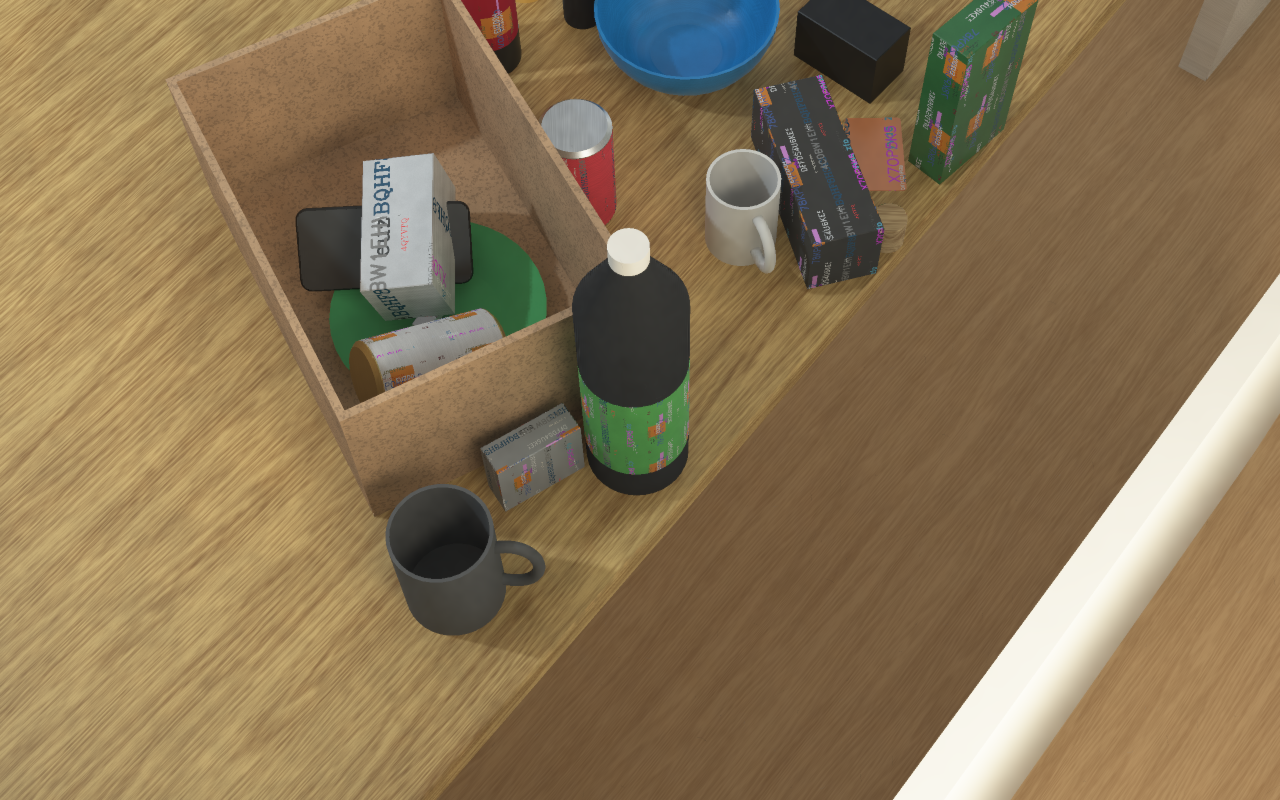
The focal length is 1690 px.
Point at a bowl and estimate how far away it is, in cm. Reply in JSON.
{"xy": [686, 40], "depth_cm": 167.5}
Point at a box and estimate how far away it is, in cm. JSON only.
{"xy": [407, 238], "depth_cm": 145.4}
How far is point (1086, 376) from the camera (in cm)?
254.8
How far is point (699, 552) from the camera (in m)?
2.421
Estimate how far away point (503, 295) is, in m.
1.528
